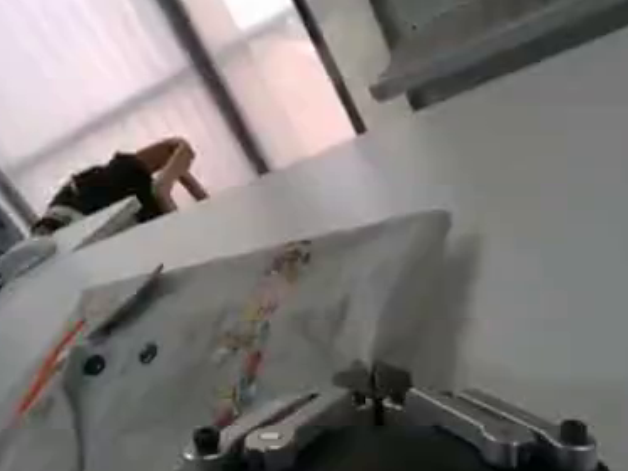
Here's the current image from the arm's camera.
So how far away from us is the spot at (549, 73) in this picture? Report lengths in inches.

19.3 in

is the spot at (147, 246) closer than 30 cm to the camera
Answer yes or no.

No

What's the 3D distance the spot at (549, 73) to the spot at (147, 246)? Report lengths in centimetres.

46.8 cm

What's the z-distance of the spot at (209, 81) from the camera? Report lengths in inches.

76.5 in

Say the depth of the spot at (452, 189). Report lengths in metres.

0.383 m

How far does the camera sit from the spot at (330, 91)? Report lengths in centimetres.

181.5 cm

